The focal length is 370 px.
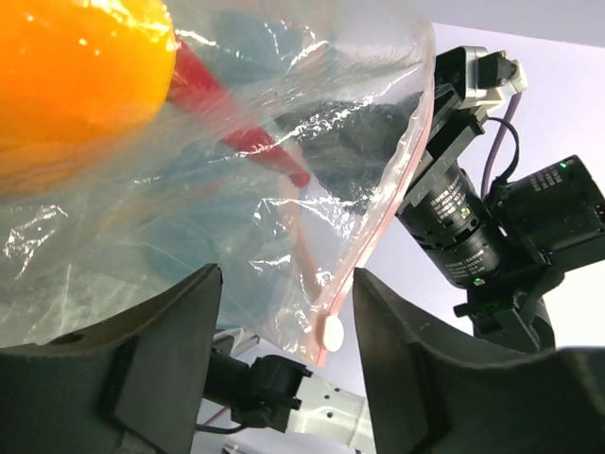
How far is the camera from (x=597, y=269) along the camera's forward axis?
2.205 ft

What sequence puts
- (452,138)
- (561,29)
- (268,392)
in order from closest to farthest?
(452,138) < (268,392) < (561,29)

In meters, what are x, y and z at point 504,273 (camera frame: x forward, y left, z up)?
(0.277, -0.153, -0.033)

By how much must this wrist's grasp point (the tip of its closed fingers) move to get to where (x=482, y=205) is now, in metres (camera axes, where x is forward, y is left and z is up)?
(0.119, -0.138, 0.035)

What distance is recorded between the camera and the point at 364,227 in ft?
0.55

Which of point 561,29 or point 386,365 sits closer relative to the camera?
point 386,365

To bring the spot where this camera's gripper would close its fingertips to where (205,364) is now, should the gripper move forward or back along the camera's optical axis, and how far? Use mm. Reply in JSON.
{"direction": "back", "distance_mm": 23}

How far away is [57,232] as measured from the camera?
0.795 feet

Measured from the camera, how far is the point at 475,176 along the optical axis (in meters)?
0.76

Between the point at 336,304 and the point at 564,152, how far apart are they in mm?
766

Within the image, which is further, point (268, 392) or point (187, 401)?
point (268, 392)

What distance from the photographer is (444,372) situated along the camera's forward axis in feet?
0.17

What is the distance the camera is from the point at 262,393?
45.7 centimetres

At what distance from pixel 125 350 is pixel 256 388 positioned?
43.1 centimetres

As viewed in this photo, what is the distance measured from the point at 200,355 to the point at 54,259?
0.605 ft

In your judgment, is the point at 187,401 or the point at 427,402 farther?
the point at 187,401

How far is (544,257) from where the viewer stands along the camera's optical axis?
0.26 m

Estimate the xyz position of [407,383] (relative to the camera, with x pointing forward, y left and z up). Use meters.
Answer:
(0.072, -0.021, -0.030)

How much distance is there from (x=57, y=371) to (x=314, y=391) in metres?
0.46

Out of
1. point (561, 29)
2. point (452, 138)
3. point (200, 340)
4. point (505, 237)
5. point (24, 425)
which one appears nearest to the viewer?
point (24, 425)

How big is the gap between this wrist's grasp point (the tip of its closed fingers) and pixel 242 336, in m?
0.58

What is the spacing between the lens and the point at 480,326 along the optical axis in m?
0.29

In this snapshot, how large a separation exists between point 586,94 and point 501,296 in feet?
2.26

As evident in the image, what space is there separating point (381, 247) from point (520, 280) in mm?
509

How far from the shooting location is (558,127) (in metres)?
0.73

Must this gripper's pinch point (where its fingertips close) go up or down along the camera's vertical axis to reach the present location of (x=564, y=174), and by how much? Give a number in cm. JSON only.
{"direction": "up", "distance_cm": 5.4}

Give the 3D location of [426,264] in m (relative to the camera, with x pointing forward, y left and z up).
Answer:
(0.756, -0.257, -0.071)
